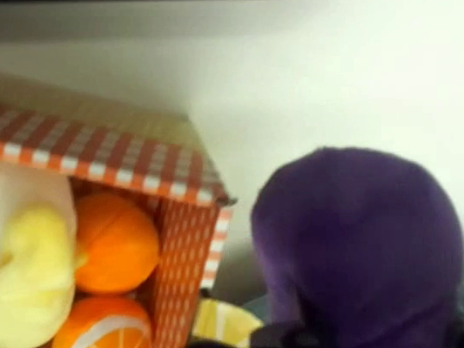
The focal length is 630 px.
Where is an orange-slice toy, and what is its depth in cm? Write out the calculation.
Position in the image: (102, 343)
Edges: (51, 347), (151, 335)
Apparent size = √((151 - 51)² + (347 - 335)²) = 101 px
Actual size ≈ 5.1 cm
Distance = focal length · actual size / apparent size = 630 · 5.1 / 101 = 31.8 cm
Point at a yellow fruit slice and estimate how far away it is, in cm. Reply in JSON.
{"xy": [225, 323], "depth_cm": 27.2}
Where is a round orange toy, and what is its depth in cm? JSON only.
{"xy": [118, 244], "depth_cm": 32.6}
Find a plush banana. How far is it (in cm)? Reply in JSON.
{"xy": [15, 307], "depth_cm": 27.4}
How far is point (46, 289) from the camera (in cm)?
26.7
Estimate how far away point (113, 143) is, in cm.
29.0
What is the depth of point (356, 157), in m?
0.151
